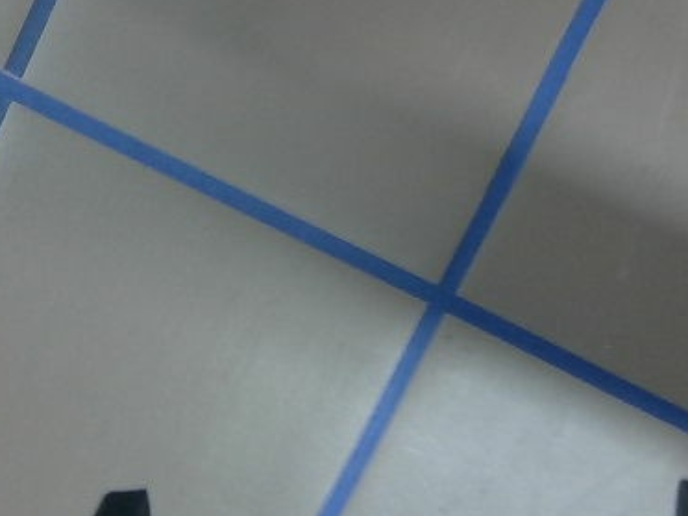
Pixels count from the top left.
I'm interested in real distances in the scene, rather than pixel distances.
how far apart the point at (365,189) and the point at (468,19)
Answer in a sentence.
My estimate is 96 mm.

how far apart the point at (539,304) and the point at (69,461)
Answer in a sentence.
My estimate is 251 mm.

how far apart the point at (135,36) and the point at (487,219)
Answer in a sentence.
My estimate is 193 mm.

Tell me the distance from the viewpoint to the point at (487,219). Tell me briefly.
Looks like 419 mm.

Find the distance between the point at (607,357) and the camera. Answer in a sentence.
It's about 429 mm away.

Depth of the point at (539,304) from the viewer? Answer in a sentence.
It's roughly 425 mm from the lens.

